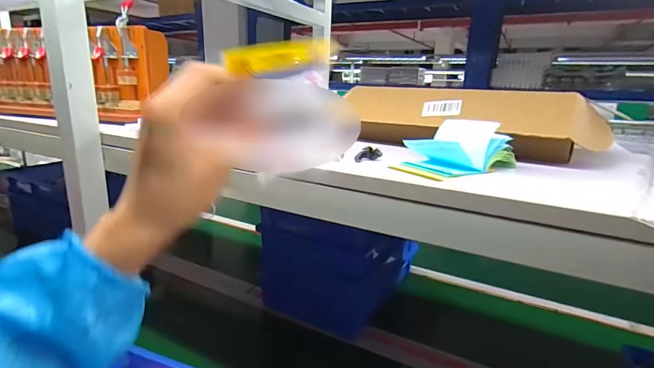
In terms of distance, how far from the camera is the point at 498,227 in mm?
348

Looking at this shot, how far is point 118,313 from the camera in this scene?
0.25m

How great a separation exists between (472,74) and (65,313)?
8.547 feet

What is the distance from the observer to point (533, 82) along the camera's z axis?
2.25 m

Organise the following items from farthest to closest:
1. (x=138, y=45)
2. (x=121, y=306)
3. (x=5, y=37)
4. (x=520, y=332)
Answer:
(x=520, y=332)
(x=5, y=37)
(x=138, y=45)
(x=121, y=306)

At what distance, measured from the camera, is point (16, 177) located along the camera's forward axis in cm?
117.5

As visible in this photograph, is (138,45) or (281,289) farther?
(281,289)

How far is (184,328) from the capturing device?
3.334 ft

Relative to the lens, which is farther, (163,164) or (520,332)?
(520,332)

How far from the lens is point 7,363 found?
212 millimetres

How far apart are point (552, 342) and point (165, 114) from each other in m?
1.22

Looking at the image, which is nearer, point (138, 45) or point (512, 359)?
point (138, 45)

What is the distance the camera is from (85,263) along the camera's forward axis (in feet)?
0.76

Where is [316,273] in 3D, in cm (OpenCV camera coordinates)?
(-2.5, 22.4, 91.2)

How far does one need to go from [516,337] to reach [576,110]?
932 millimetres

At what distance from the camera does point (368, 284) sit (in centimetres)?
89.3

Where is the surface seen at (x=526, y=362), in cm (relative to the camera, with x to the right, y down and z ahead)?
(60.7, 54.2, 111.3)

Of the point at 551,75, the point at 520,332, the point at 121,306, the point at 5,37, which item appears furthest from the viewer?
the point at 551,75

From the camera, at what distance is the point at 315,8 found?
1.05 m

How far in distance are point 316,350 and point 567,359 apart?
70.8 centimetres

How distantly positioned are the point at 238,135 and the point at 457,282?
3.360 feet

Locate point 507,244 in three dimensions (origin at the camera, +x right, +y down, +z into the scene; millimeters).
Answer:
(170, 58, 346)

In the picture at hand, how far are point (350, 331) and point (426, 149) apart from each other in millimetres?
617
